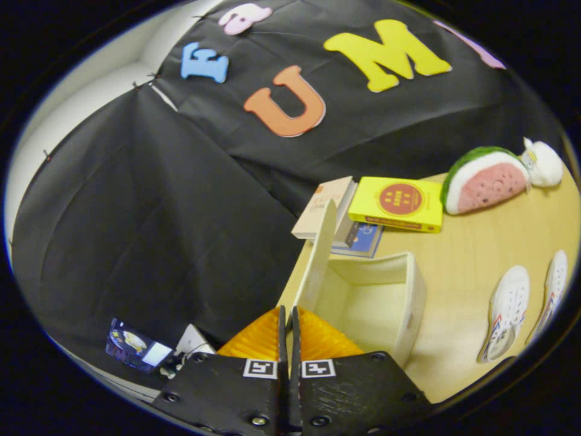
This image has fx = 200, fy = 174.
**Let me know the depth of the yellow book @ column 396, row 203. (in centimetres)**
48.3

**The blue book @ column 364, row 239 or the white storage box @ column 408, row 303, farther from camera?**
blue book

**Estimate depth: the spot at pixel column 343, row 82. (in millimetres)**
493

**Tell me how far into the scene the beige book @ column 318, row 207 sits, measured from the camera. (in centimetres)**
67.8

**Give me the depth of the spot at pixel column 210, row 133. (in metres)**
0.848

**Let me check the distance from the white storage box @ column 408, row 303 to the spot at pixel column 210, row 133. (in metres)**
1.065

